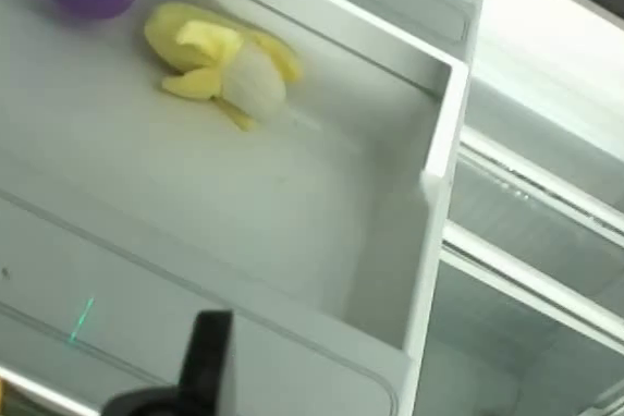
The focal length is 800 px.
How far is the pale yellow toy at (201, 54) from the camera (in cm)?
62.7
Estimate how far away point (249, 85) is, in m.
0.621
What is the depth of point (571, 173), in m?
1.353
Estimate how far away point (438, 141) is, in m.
0.543
